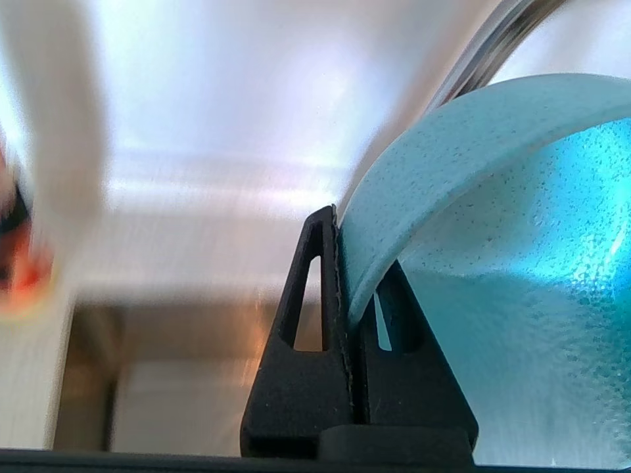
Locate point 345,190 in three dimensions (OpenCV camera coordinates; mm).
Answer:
(32, -51, 478)

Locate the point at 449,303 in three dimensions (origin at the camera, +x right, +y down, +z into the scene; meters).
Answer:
(0.055, 0.028, 0.180)

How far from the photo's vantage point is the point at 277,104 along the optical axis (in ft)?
1.252

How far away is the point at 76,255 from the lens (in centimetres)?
37.2

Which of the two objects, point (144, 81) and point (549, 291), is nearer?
point (549, 291)

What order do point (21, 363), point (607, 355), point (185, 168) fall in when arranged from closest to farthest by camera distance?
point (607, 355) → point (21, 363) → point (185, 168)

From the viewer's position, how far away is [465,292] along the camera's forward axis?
0.182 m

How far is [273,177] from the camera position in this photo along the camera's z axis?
0.442 m

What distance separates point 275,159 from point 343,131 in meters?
0.073

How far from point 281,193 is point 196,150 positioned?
0.328 feet

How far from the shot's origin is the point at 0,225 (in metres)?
0.254

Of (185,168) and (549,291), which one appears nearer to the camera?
(549,291)

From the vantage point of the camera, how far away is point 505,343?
179mm

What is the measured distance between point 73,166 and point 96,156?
0.083 ft

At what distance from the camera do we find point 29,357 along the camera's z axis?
31.6cm

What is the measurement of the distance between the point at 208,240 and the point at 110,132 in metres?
0.130

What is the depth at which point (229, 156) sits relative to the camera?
41.5 centimetres

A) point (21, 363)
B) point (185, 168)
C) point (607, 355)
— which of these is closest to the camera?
point (607, 355)

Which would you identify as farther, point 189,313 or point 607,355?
point 189,313

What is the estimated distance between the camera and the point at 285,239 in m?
0.442

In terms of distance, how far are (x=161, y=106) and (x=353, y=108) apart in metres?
0.173

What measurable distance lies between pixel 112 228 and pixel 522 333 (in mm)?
355

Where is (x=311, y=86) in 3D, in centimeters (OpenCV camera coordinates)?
(-0.4, -13.1, 37.6)
